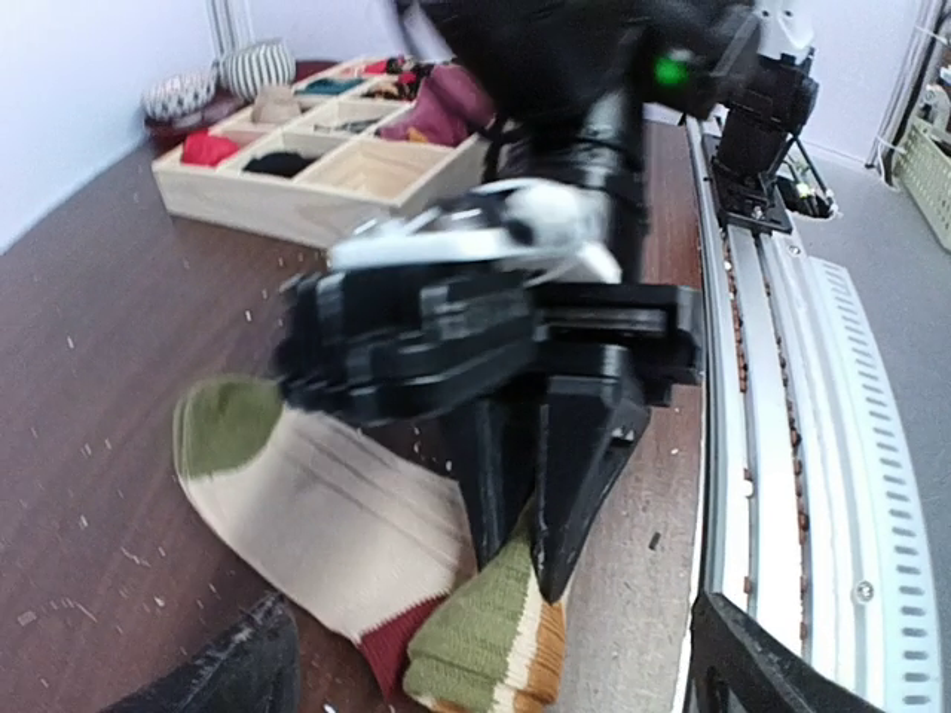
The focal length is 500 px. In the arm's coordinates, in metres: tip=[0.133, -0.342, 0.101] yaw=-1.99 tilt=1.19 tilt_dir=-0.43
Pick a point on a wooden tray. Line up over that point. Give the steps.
Wooden tray: at (364, 177)
Where the gripper would land: (493, 662)
Error right in the image ≈ -0.097 m
Error up in the image ≈ 0.318 m
Image right, in the arm's axes = (cos(yaw), sin(yaw)) = (cos(-1.99), sin(-1.99)) = (-0.407, -0.913)
Image up, in the arm's axes = (-sin(yaw), cos(yaw)) = (0.913, -0.407)
Move = error right * image right + error up * image up = -0.097 * (-0.407, -0.913) + 0.318 * (0.913, -0.407) = (0.330, -0.041) m
Target = tip + move = (0.133, -0.342) + (0.330, -0.041) = (0.463, -0.383) m
Distance to move = sqrt(0.330^2 + (-0.041)^2) = 0.333 m
Lined up to begin with (within 0.02 m)? 0.333 >= 0.02, so no
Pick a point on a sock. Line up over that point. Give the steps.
Sock: at (354, 531)
Where the gripper would land: (493, 662)
Error right in the image ≈ -0.058 m
Error up in the image ≈ 0.059 m
Image right, in the arm's axes = (cos(yaw), sin(yaw)) = (cos(-1.99), sin(-1.99)) = (-0.407, -0.913)
Image up, in the arm's axes = (-sin(yaw), cos(yaw)) = (0.913, -0.407)
Move = error right * image right + error up * image up = -0.058 * (-0.407, -0.913) + 0.059 * (0.913, -0.407) = (0.077, 0.029) m
Target = tip + move = (0.133, -0.342) + (0.077, 0.029) = (0.210, -0.313) m
Distance to move = sqrt(0.077^2 + 0.029^2) = 0.082 m
Lined up to begin with (within 0.02 m)? 0.082 >= 0.02, so no
